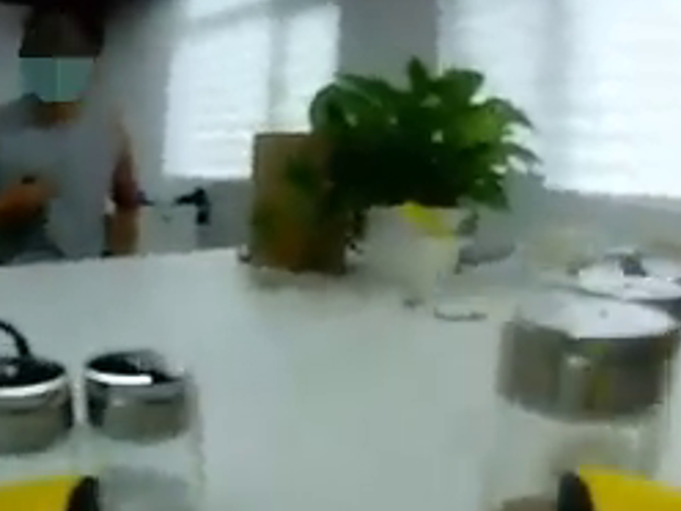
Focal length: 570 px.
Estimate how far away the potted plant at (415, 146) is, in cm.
93.5
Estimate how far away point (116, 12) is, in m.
4.971
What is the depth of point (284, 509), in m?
0.255
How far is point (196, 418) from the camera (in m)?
0.196
